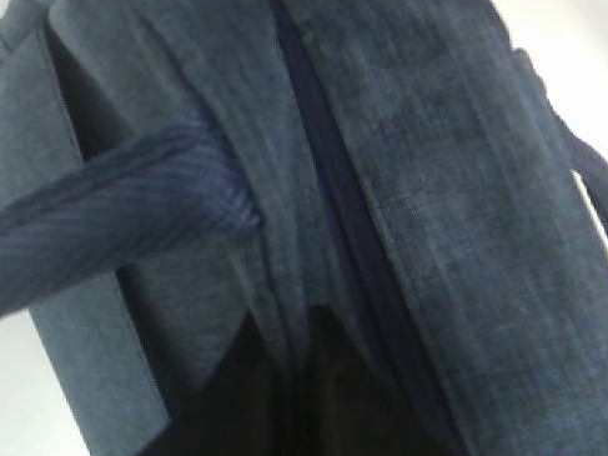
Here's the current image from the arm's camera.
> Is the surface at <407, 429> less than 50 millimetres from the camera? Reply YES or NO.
NO.
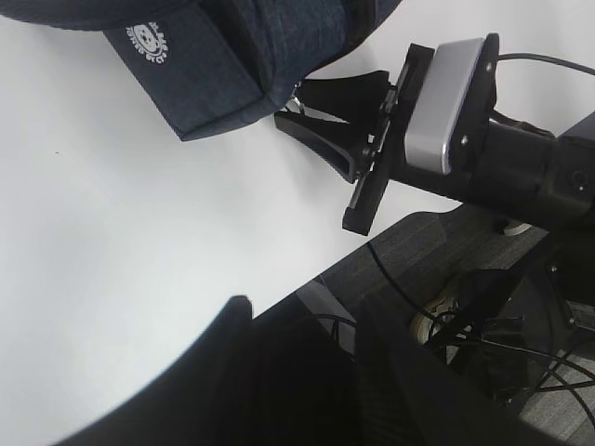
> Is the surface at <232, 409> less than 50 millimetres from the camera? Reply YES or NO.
NO.
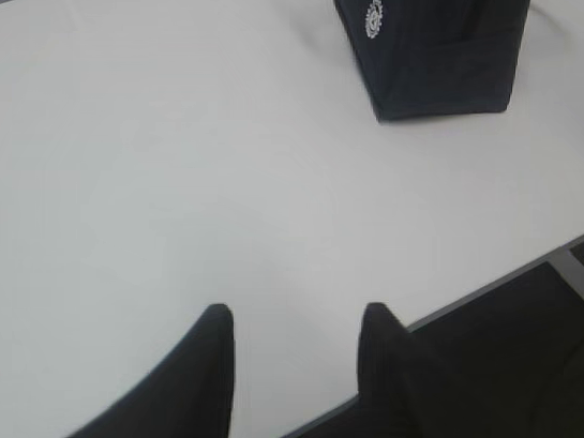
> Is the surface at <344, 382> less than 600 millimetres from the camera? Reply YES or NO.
YES.
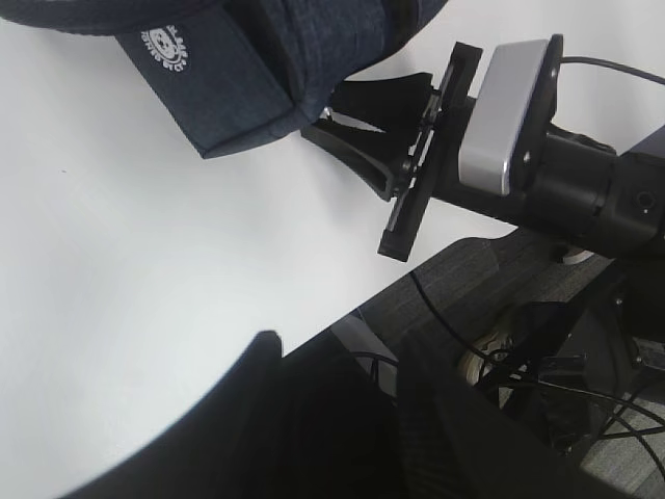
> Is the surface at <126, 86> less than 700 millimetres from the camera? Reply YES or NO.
YES.
